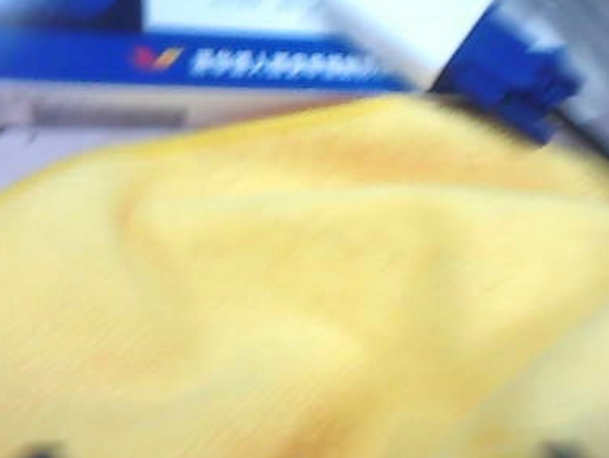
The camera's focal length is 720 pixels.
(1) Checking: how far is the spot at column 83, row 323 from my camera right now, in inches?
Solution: 6.8 inches
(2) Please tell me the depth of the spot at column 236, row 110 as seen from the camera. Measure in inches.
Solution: 8.3 inches
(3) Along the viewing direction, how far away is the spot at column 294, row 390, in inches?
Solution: 6.9 inches
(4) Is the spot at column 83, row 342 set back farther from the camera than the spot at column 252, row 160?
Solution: nope
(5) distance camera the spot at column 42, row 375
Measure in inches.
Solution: 6.6 inches
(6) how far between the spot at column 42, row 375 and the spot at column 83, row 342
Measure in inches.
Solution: 0.4 inches
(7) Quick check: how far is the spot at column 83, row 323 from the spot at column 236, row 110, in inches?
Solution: 2.9 inches
